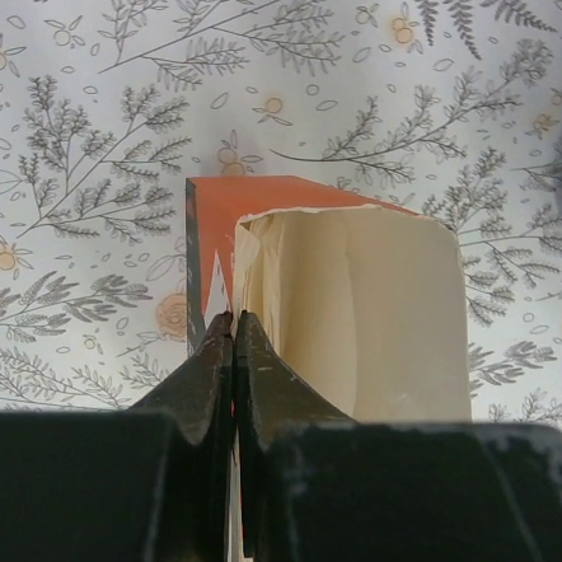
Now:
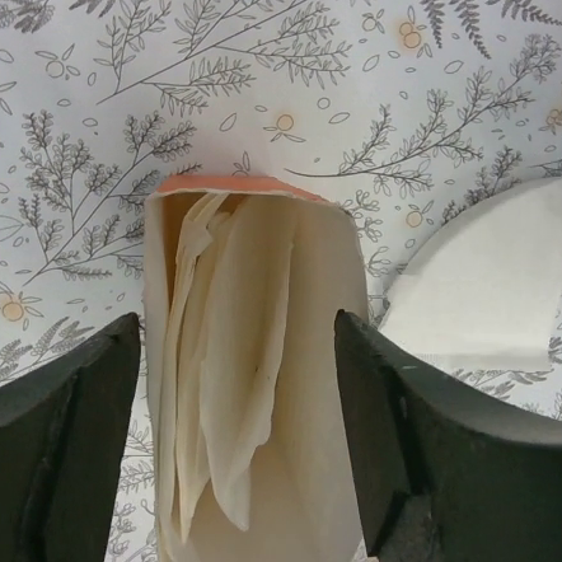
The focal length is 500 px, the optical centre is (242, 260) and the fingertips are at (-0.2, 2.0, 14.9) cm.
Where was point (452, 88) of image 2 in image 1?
[440, 85]
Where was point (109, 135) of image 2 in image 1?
[107, 103]
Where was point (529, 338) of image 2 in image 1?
[501, 340]
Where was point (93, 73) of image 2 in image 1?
[97, 44]
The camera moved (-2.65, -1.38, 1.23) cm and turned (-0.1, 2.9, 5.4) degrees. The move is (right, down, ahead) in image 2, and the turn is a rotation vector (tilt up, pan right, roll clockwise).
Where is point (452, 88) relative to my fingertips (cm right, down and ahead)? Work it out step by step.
Match in image 1: (440, 85)
Lens distortion: small
With the camera's turn undone = (440, 85) rotated by (0.1, -2.9, -5.4) degrees = (394, 71)
Shift in x = 394 - 452 = -58 px
Pixels from centre = 394 - 242 = 152 px
Depth = (focal length * move right - pixels from centre * move ahead) / shift = (500 * (-2.65) - 152 * 1.23) / (-58) = (-1325 - 186.96) / (-58) = -1511.96 / (-58) = 26.1 cm
Right of the camera: about 11.0 cm
Down from the camera: about -9.1 cm
From the fingertips = (right, down, depth) - fingertips = (11.0, -9.1, 26.1) - (-0.2, 2.0, 14.9) = (11.2, -11.1, 11.2) cm
Between the fingers? no
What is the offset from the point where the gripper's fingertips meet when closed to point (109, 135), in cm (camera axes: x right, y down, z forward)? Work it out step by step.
Match in image 1: (107, 103)
Lens distortion: small
With the camera's turn undone = (107, 103) rotated by (0.1, -2.9, -5.4) degrees = (65, 114)
Shift in x = 65 - 109 = -44 px
Pixels from centre = 65 - 242 = -177 px
Depth = (focal length * move right - pixels from centre * move ahead) / shift = (500 * (-2.65) - (-177) * 1.23) / (-44) = (-1325 - (-217.71)) / (-44) = -1107.29 / (-44) = 25.2 cm
Right of the camera = (x - centre x) * depth / focal length = (109 - 242) * 25.2 / 500 = -6.7 cm
Down from the camera = (y - centre y) * depth / focal length = (135 - 260) * 25.2 / 500 = -6.3 cm
From the fingertips = (right, down, depth) - fingertips = (-6.7, -6.3, 25.2) - (-0.2, 2.0, 14.9) = (-6.5, -8.3, 10.3) cm
Between the fingers? no
